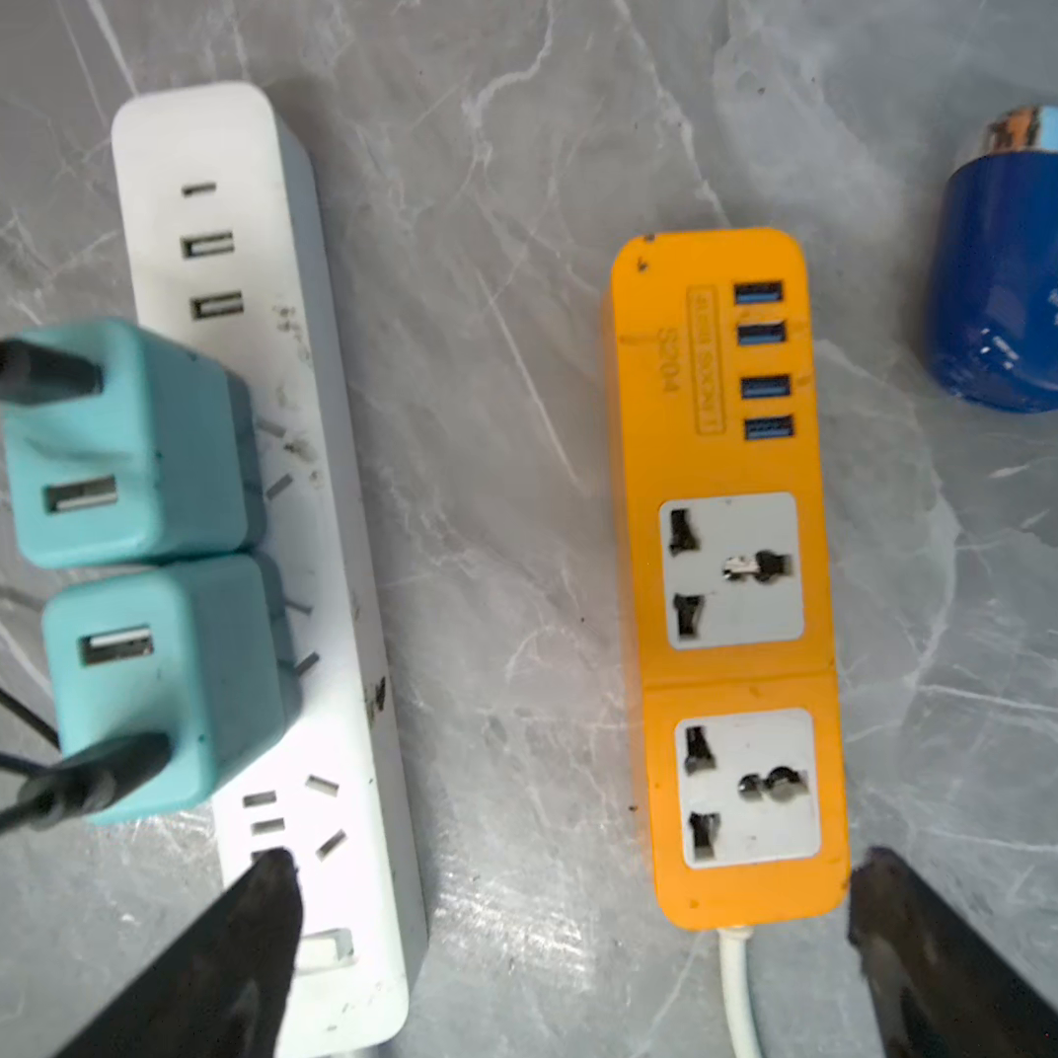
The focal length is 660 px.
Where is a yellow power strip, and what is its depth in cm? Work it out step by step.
Location: (708, 301)
Endpoints: (622, 586), (828, 571)
Span in the image = √((828 - 622)² + (586 - 571)²) = 207 px
Physical span ≈ 5.1 cm
Distance from the camera = focal length × physical span / span in the image = 660 × 5.1 / 207 = 16.3 cm
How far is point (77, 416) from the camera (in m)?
0.115
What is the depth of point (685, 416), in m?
0.162
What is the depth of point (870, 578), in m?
0.195
